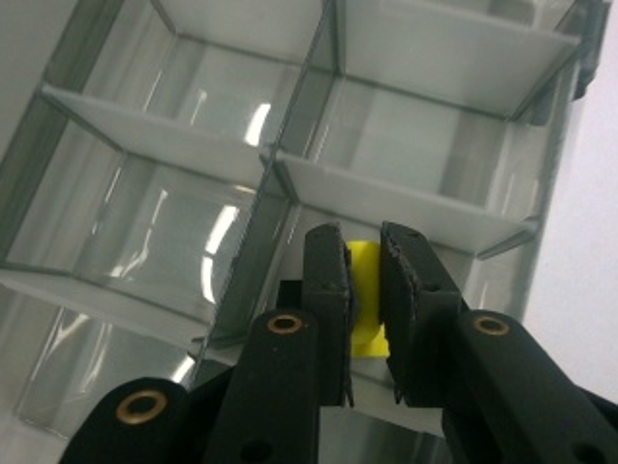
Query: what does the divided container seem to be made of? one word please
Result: plastic
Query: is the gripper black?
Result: yes, it's black
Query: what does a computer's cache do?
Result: it keeps frequently used data close at hand so the computer can get to it faster.
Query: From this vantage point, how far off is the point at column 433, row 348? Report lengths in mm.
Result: 72
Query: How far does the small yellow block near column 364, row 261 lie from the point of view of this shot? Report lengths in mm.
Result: 98
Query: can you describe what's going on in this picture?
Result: a black gripper is holding a small yellow object over a clear container split into compartments. the compartments in view look empty, and light is reflecting off their shiny bottoms. there's a pale surface around the container.
